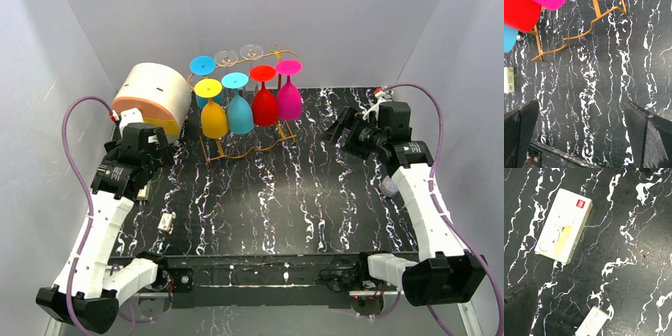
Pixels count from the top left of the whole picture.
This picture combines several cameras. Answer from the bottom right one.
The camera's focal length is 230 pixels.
the white carton at (564, 225), width
1: 60 mm
2: 181 mm
3: 104 mm

1

How much length does the white carton at (564, 225) have?
1: 110 mm
2: 172 mm

1

Tell me how far it is between the white carton at (564, 225) and the small packet at (592, 324).
1: 167 mm
2: 91 mm

1

